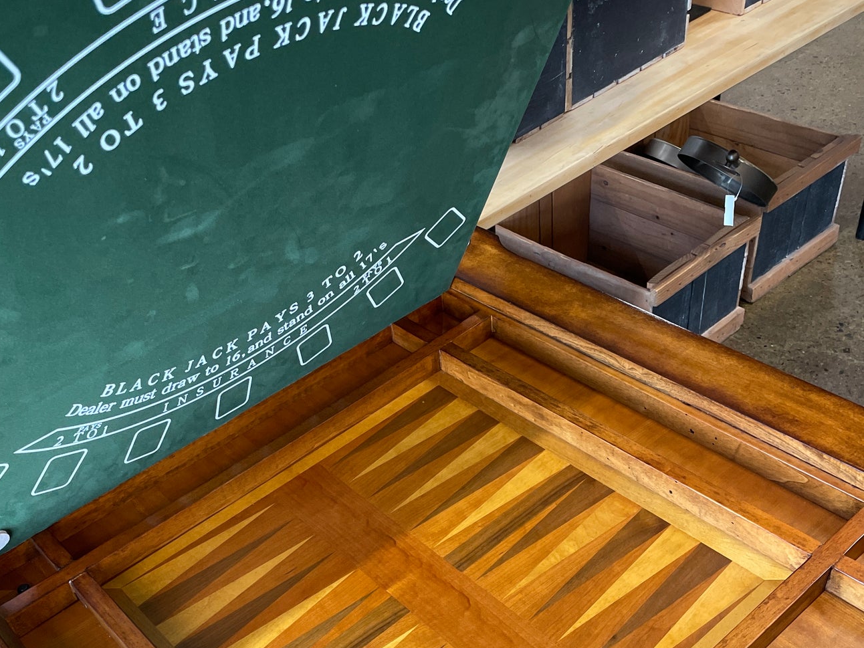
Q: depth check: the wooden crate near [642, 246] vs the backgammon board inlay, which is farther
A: the wooden crate
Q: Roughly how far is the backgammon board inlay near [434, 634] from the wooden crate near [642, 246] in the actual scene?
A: 1.00 metres
